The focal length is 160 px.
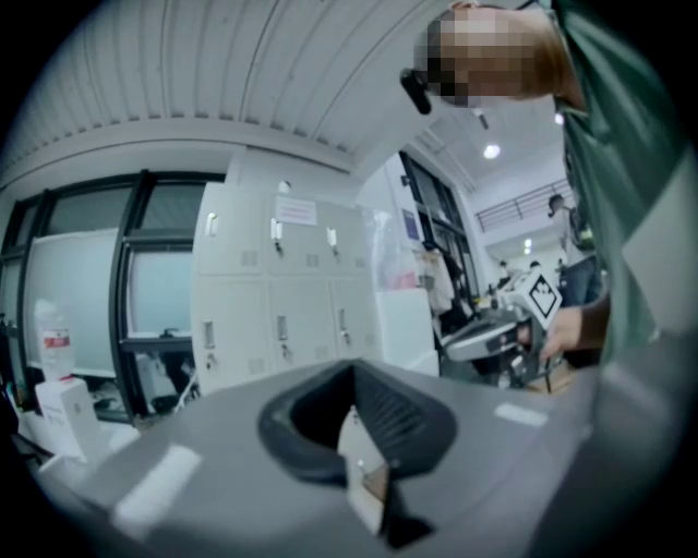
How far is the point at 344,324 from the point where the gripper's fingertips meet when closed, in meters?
0.72

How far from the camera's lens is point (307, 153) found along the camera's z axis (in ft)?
4.38

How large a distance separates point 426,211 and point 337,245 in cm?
299.4

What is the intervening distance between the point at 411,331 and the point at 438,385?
108.1 cm

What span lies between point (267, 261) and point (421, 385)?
0.73m

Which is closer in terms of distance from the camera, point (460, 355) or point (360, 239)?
point (460, 355)

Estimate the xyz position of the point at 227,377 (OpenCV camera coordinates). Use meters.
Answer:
(-0.473, 0.376, 0.490)

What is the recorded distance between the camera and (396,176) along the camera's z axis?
2.27 m

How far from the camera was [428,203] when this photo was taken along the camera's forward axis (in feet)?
11.40

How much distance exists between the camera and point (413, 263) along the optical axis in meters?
1.52

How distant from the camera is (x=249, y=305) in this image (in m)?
0.59

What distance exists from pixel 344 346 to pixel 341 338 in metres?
0.04

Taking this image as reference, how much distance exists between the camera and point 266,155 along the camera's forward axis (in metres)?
1.20

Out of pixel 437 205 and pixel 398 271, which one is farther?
pixel 437 205

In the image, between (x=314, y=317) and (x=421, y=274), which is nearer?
(x=314, y=317)

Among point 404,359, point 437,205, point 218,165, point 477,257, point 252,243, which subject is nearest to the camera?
point 252,243

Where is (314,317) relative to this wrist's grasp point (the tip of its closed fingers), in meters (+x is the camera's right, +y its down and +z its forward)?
(-0.173, 0.120, 0.627)

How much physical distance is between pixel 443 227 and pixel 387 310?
366.0cm

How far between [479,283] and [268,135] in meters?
5.88

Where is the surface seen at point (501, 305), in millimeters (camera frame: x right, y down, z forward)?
(248, 42, 213)

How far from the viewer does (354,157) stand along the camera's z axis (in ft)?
5.17

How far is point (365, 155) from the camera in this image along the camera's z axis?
4.722 feet

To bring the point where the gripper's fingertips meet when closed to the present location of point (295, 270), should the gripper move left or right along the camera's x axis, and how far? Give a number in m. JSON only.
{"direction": "left", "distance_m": 0.262}

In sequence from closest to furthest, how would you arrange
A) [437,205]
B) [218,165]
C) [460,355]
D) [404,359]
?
1. [460,355]
2. [404,359]
3. [218,165]
4. [437,205]

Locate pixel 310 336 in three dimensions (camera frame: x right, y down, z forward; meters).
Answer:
(-0.181, 0.253, 0.708)

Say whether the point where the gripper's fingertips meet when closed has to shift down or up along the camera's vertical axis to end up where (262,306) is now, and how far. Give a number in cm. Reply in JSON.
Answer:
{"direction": "down", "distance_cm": 5.6}

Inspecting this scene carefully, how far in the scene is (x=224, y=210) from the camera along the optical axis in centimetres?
59.0
